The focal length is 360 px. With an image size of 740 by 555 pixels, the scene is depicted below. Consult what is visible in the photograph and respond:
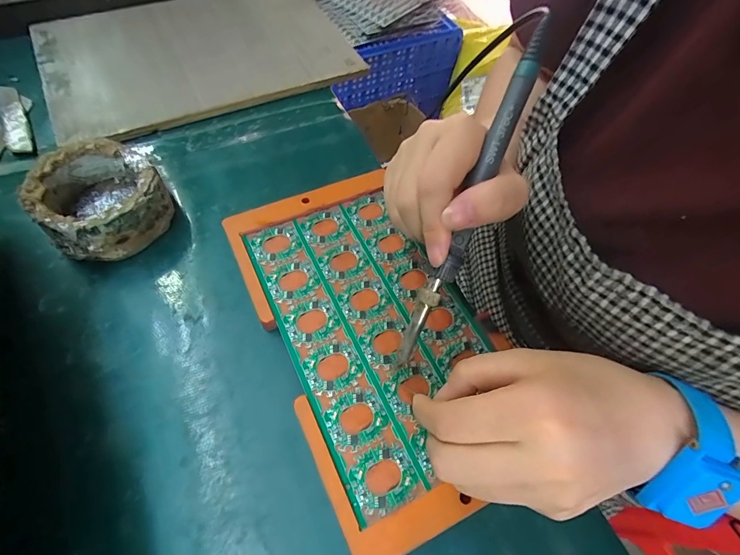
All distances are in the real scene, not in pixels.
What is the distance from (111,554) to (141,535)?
15mm

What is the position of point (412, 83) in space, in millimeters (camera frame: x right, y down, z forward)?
(126, -584, 1129)

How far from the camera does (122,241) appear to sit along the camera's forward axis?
248 mm

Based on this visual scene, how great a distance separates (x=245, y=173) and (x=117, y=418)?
0.208 meters

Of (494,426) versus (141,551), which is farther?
(141,551)

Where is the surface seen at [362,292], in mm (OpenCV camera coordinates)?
(-6, 10, 254)

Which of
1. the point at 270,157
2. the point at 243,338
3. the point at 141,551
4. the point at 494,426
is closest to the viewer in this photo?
the point at 494,426

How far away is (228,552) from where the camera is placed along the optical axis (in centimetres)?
18.2

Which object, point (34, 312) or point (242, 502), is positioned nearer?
point (242, 502)

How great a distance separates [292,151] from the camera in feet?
1.080

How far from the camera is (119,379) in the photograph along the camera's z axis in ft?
0.718

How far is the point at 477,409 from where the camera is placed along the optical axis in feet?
0.518

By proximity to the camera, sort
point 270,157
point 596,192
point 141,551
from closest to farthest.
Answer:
point 141,551 → point 596,192 → point 270,157

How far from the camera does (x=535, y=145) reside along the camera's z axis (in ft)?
0.807

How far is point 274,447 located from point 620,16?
29.2 centimetres

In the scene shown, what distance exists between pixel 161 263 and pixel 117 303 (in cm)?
4.0

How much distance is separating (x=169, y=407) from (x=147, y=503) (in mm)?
51

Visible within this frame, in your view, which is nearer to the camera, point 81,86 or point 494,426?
point 494,426

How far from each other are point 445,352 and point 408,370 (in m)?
0.028

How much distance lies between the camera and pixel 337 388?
8.64 inches

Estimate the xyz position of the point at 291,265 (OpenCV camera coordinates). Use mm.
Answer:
(-57, -8, 260)

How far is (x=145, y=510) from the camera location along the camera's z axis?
0.614 feet

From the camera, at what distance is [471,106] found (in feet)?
3.860
